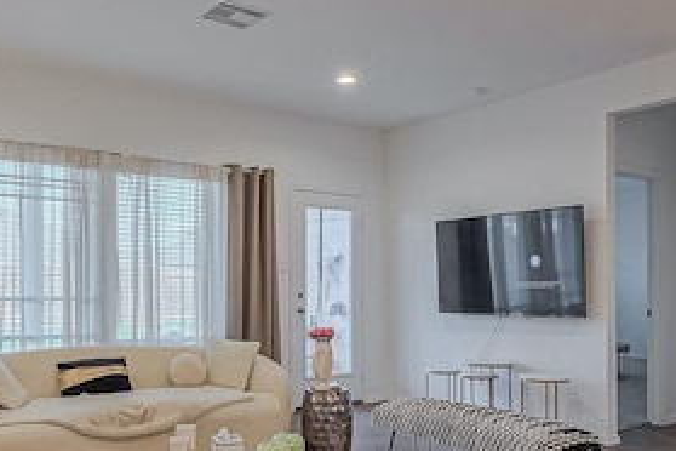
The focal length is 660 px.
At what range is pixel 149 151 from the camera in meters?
5.35

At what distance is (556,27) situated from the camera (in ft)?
14.6

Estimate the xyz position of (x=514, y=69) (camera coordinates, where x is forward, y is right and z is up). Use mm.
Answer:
(5259, 1283, 1150)

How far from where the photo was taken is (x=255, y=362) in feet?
16.2

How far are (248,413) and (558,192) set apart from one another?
3.09 meters

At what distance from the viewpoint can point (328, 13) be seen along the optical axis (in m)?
4.01

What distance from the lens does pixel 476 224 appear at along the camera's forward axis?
6.12 metres

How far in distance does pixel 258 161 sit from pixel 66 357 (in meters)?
2.55

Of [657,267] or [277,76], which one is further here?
[657,267]

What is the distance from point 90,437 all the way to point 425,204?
4.12m

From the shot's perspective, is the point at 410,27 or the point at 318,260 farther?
the point at 318,260

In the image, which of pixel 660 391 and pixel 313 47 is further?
pixel 660 391

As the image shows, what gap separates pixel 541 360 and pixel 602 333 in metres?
0.58

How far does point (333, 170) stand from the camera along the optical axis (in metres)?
6.73

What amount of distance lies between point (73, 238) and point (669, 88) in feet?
14.6

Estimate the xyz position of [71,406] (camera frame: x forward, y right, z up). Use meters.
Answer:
(3.82, -1.66, -1.13)

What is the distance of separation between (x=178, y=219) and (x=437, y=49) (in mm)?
2435

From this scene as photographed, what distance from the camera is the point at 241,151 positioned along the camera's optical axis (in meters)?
5.98

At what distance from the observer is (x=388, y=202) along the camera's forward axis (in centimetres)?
715

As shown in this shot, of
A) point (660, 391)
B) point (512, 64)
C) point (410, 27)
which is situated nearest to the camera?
point (410, 27)

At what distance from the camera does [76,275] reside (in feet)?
15.8

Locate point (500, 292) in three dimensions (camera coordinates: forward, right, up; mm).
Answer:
(5878, 1361, -600)

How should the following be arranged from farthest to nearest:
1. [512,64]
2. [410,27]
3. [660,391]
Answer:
[660,391] > [512,64] > [410,27]
